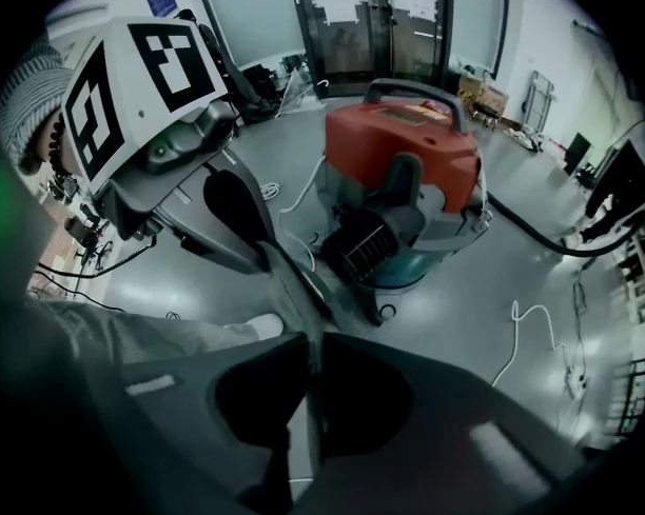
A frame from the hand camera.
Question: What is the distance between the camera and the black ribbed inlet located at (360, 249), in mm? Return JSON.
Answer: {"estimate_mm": 123}

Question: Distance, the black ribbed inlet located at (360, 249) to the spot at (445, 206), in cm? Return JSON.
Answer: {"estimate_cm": 12.6}

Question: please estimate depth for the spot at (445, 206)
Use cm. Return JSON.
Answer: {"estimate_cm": 15.4}

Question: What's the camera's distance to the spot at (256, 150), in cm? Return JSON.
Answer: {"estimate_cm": 105.8}

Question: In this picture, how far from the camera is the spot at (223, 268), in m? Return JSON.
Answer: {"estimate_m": 0.602}

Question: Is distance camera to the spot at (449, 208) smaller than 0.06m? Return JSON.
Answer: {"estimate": false}

